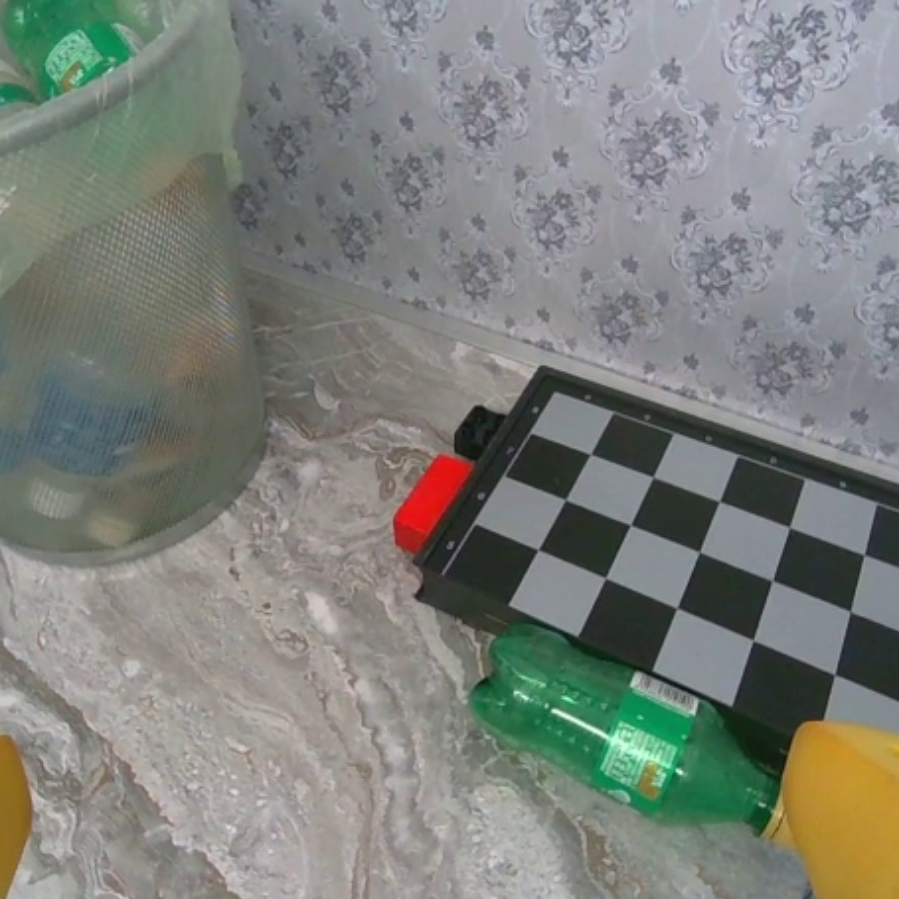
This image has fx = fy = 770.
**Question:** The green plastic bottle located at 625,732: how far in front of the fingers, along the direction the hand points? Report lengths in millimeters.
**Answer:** 196 millimeters

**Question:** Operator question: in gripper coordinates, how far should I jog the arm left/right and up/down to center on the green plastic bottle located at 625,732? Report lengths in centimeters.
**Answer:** right: 10.3 centimeters and down: 18.2 centimeters

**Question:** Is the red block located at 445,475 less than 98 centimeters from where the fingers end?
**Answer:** yes

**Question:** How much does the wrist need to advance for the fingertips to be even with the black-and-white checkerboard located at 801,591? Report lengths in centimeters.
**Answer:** 27.3 centimeters

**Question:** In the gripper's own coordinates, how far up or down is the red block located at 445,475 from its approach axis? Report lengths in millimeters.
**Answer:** down: 134 millimeters

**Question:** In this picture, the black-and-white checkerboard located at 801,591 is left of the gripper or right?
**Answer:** right

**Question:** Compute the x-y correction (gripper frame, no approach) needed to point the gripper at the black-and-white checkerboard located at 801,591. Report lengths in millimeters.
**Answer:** right: 215 millimeters and down: 158 millimeters

